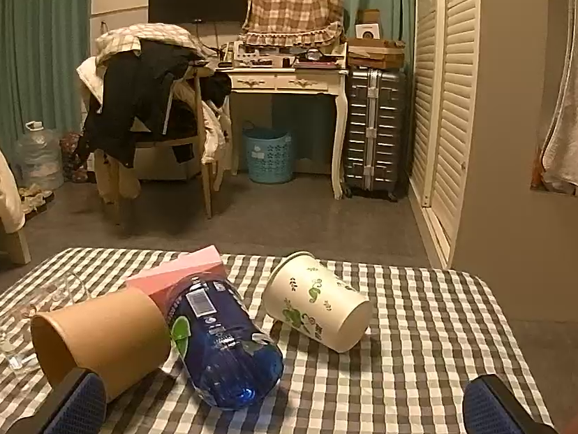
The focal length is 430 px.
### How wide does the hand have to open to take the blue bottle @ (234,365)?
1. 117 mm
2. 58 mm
2.

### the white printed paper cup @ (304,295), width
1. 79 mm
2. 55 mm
2.

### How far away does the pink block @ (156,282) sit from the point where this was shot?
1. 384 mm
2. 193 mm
1.

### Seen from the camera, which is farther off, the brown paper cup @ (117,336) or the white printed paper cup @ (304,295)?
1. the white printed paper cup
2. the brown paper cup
1.

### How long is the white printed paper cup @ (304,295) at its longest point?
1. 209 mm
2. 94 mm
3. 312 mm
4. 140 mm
2.

